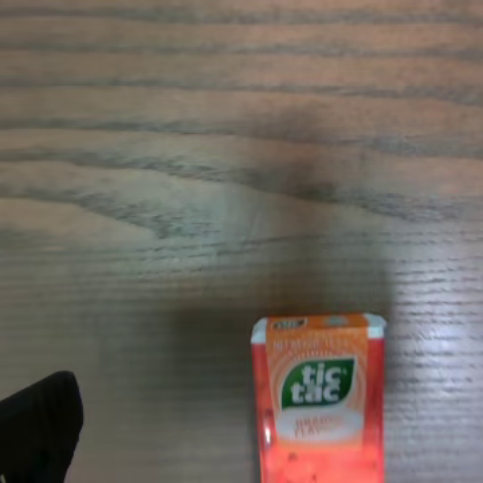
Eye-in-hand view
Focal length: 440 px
> If we moved the small orange plastic mint box seen at (315, 350) instead of the camera, which way sideways would it need to go to be horizontally centred in the photo?
left
> Would the gripper fingertips overshoot the small orange plastic mint box seen at (315, 350) given a forward move of 0.06 m?
yes
